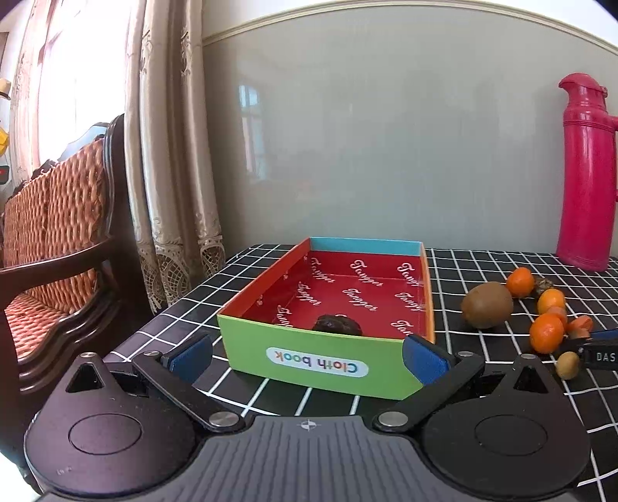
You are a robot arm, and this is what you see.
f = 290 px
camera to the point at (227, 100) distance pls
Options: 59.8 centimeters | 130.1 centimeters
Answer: 59.8 centimeters
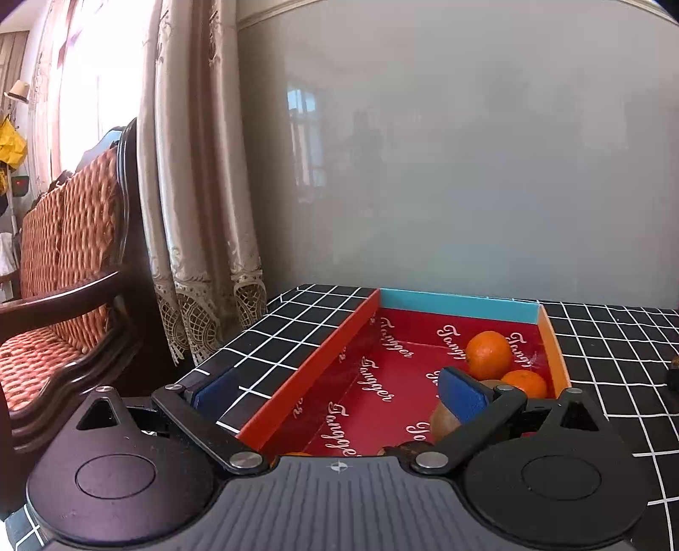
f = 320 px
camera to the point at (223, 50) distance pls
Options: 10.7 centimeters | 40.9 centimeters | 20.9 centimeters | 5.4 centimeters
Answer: 40.9 centimeters
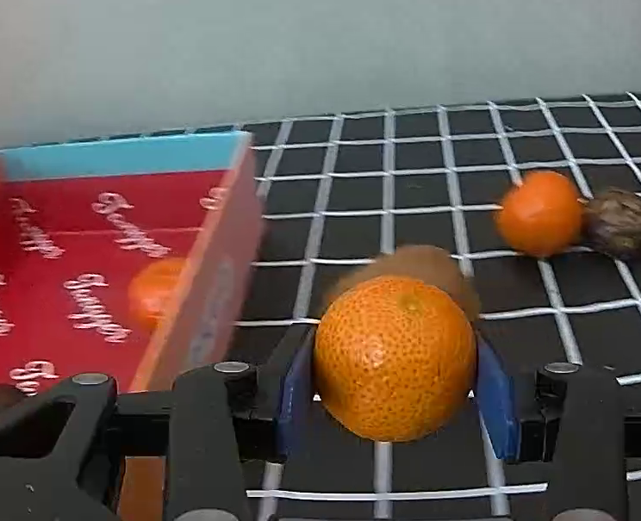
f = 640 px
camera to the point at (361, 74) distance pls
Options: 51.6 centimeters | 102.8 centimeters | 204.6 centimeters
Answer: 51.6 centimeters
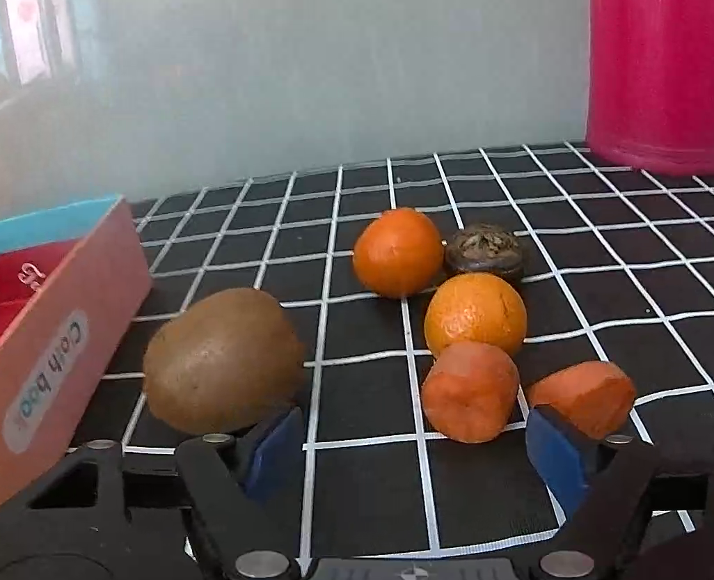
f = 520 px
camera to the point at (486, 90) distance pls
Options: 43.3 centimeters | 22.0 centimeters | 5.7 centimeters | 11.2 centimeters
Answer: 43.3 centimeters
